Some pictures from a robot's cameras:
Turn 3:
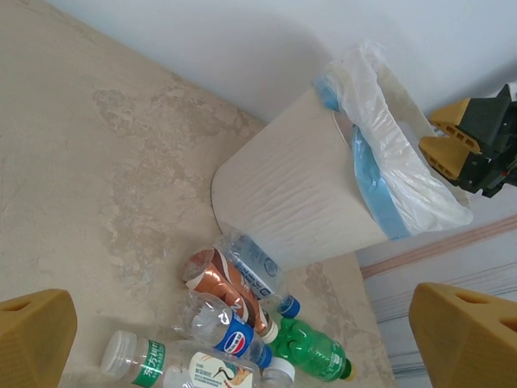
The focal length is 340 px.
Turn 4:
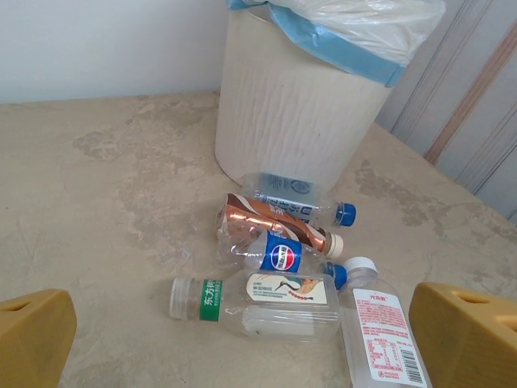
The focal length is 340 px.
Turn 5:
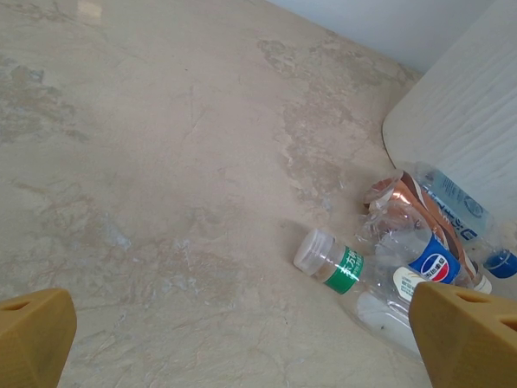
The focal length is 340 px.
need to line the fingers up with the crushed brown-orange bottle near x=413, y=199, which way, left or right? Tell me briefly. Going by the photo, right.
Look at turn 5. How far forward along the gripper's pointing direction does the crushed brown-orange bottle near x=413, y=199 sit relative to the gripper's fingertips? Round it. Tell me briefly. About 9 inches, forward only.
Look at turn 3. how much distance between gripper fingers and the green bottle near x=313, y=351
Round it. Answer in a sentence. I'd put it at 17 inches.
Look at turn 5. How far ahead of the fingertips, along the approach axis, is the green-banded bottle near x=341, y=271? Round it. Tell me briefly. 6 inches along the approach axis.
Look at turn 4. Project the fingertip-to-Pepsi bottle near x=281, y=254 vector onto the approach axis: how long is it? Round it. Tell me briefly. Around 9 inches to go.
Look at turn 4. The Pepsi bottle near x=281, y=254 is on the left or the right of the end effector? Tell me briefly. From what I can see, right.
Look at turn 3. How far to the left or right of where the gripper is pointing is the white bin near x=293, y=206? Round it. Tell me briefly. For the white bin near x=293, y=206: 3 inches to the right.
